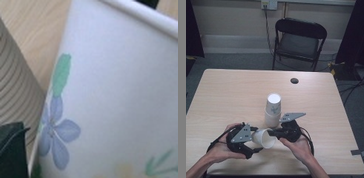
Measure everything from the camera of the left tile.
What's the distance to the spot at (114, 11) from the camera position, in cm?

6 centimeters.

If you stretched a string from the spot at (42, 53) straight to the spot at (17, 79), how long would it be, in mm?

92 millimeters.

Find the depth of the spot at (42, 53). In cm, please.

28 centimeters.

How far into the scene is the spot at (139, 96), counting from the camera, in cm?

7 centimeters.

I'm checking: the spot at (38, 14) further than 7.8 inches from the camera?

Yes.

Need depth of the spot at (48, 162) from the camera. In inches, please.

3 inches.

